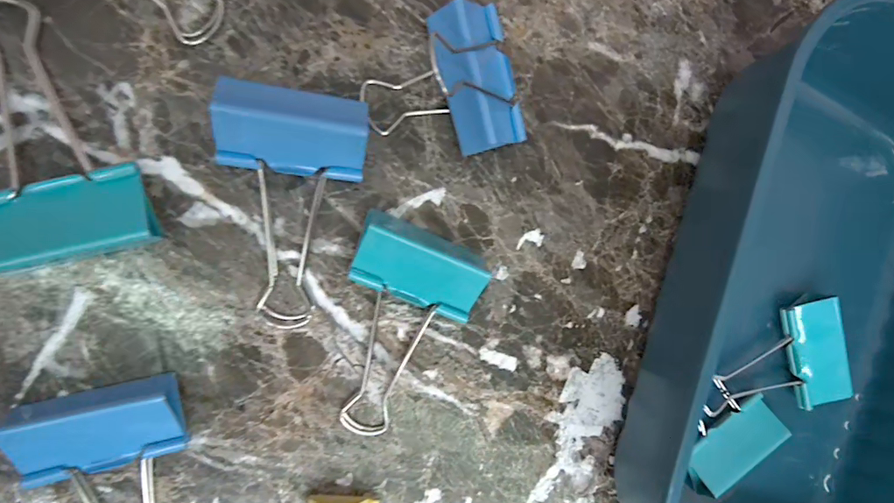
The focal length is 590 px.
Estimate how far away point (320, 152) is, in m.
0.212
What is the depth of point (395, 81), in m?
0.230
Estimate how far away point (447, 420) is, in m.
0.253
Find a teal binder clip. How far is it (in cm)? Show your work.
Pixel: (411, 266)
Endpoints: (344, 425), (434, 235)
Span in the image = √((434 - 344)² + (425 - 235)²) = 210 px
Actual span ≈ 8.1 cm
Distance = focal length · actual span / span in the image = 590 · 8.1 / 210 = 22.8 cm
